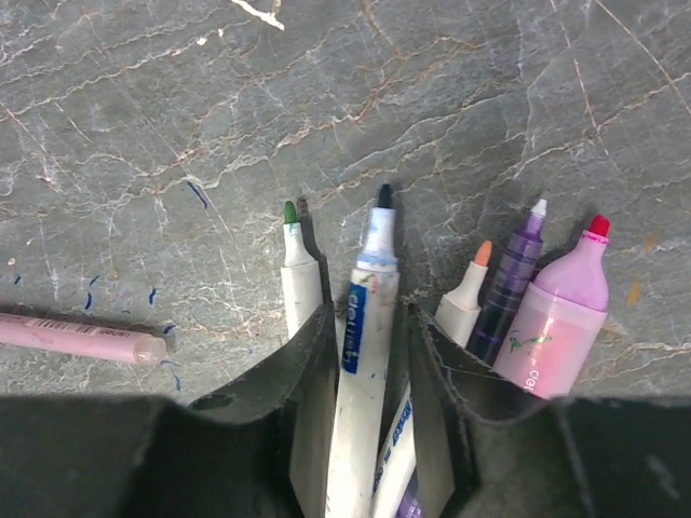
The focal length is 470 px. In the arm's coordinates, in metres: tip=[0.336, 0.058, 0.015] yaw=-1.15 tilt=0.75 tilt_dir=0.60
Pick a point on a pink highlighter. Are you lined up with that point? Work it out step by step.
Pink highlighter: at (559, 318)
Where the gripper would land if lowered straight down: (372, 312)
Error right in the picture ≈ 0.055 m
Error up in the picture ≈ 0.003 m
Picture right, in the arm's axes = (cos(yaw), sin(yaw)) = (cos(-1.15), sin(-1.15)) = (0.408, -0.913)
Picture up, in the arm's axes = (-sin(yaw), cos(yaw)) = (0.913, 0.408)
Move = error right · picture right + error up · picture up = 0.055 · (0.408, -0.913) + 0.003 · (0.913, 0.408) = (0.025, -0.049) m
Goal = tip + move = (0.336, 0.058) + (0.025, -0.049) = (0.361, 0.009) m
Length of the move = √(0.025² + (-0.049)²) = 0.055 m
Lined up (within 0.02 m)? 0.055 ≥ 0.02, so no
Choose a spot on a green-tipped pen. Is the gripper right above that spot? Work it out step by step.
Green-tipped pen: at (289, 205)
Where the gripper would land if lowered straight down: (372, 312)
Error right in the picture ≈ -0.028 m
Error up in the picture ≈ 0.035 m
Picture right, in the arm's axes = (cos(yaw), sin(yaw)) = (cos(-1.15), sin(-1.15)) = (0.408, -0.913)
Picture up, in the arm's axes = (-sin(yaw), cos(yaw)) = (0.913, 0.408)
Move = error right · picture right + error up · picture up = -0.028 · (0.408, -0.913) + 0.035 · (0.913, 0.408) = (0.021, 0.040) m
Goal = tip + move = (0.336, 0.058) + (0.021, 0.040) = (0.357, 0.098) m
Length of the move = √(0.021² + 0.040²) = 0.045 m
Lined up (within 0.02 m)? 0.045 ≥ 0.02, so no
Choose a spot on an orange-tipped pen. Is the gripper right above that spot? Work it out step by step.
Orange-tipped pen: at (483, 254)
Where the gripper would land if lowered straight down: (372, 312)
Error right in the picture ≈ 0.034 m
Error up in the picture ≈ 0.020 m
Picture right, in the arm's axes = (cos(yaw), sin(yaw)) = (cos(-1.15), sin(-1.15)) = (0.408, -0.913)
Picture up, in the arm's axes = (-sin(yaw), cos(yaw)) = (0.913, 0.408)
Move = error right · picture right + error up · picture up = 0.034 · (0.408, -0.913) + 0.020 · (0.913, 0.408) = (0.032, -0.023) m
Goal = tip + move = (0.336, 0.058) + (0.032, -0.023) = (0.368, 0.035) m
Length of the move = √(0.032² + (-0.023)²) = 0.039 m
Lined up (within 0.02 m)? 0.039 ≥ 0.02, so no
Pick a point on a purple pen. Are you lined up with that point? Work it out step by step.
Purple pen: at (522, 254)
Where the gripper would land if lowered straight down: (372, 312)
Error right in the picture ≈ 0.045 m
Error up in the picture ≈ 0.020 m
Picture right, in the arm's axes = (cos(yaw), sin(yaw)) = (cos(-1.15), sin(-1.15)) = (0.408, -0.913)
Picture up, in the arm's axes = (-sin(yaw), cos(yaw)) = (0.913, 0.408)
Move = error right · picture right + error up · picture up = 0.045 · (0.408, -0.913) + 0.020 · (0.913, 0.408) = (0.037, -0.033) m
Goal = tip + move = (0.336, 0.058) + (0.037, -0.033) = (0.373, 0.025) m
Length of the move = √(0.037² + (-0.033)²) = 0.050 m
Lined up (within 0.02 m)? 0.050 ≥ 0.02, so no
